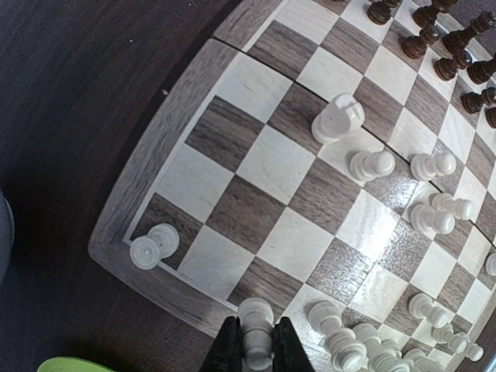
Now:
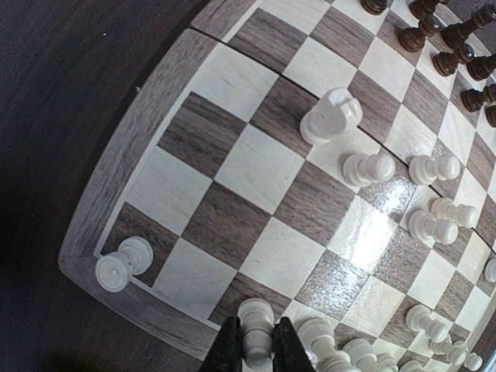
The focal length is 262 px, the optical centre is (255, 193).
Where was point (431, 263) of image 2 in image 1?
[432, 254]
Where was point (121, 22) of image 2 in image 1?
[146, 29]
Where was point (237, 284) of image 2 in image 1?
[254, 268]
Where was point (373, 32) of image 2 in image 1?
[378, 41]
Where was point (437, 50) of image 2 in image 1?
[438, 56]
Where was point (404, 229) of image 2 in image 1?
[407, 221]
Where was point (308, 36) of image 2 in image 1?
[319, 45]
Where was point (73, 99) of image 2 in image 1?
[102, 100]
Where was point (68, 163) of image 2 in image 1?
[98, 159]
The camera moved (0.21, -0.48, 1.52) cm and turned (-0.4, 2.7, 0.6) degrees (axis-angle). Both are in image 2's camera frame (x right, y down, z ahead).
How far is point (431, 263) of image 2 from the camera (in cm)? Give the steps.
Match in image 1: (432, 254)
Lens distortion: too large to triangulate
Depth by eye ≈ 12.5 cm
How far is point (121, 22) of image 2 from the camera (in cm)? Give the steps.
Match in image 1: (146, 29)
Lens distortion: too large to triangulate
Depth by eye ≈ 13.1 cm
